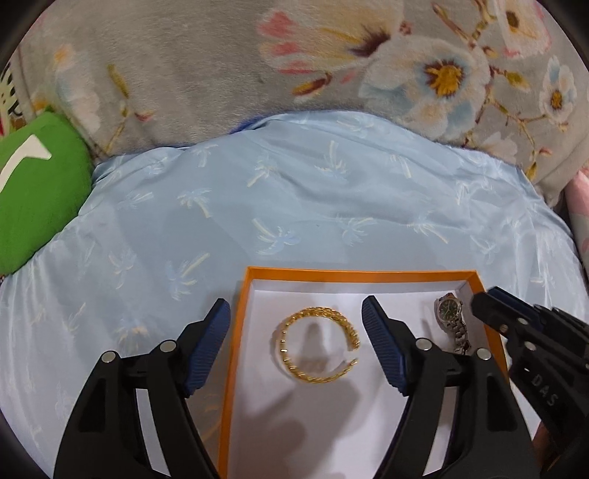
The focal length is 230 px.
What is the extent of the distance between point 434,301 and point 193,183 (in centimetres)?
28.9

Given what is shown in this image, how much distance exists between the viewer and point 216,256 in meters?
0.197

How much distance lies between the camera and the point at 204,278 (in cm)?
18.3

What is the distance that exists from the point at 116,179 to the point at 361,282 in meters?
0.349

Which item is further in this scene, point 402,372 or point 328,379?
point 328,379

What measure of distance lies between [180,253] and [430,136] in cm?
39.8

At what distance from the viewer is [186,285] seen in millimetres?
177

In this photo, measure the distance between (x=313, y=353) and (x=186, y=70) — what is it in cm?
35.3

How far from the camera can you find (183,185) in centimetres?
24.6

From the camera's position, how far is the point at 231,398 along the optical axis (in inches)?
4.16

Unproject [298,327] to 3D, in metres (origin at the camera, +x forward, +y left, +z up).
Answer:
(0.159, -0.003, -0.065)

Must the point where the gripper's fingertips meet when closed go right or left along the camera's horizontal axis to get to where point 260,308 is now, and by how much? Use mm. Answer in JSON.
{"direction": "left", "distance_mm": 26}

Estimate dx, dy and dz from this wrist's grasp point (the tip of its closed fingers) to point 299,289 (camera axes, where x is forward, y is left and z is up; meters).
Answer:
(0.043, -0.004, -0.004)

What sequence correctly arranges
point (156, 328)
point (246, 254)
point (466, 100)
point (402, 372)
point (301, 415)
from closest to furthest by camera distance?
point (402, 372) < point (301, 415) < point (156, 328) < point (246, 254) < point (466, 100)

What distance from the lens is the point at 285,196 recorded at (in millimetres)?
245

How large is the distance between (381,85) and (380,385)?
34.5cm

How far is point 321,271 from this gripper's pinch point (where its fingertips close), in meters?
0.040

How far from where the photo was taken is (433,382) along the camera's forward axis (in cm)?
5.1

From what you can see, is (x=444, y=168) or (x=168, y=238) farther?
(x=444, y=168)

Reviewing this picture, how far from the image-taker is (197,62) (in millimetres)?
210

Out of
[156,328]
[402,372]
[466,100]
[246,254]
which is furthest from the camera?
[466,100]

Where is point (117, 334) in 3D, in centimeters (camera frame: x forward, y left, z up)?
(13.9, 15.4, -8.3)

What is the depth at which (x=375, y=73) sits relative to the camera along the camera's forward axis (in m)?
0.230

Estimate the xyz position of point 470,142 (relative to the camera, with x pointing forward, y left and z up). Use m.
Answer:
(0.299, -0.330, 0.182)

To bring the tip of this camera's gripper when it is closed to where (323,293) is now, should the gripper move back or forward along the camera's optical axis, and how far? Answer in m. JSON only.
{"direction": "forward", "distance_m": 0.046}

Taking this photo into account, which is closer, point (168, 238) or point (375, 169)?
point (168, 238)

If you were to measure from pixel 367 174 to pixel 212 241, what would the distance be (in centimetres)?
18.5
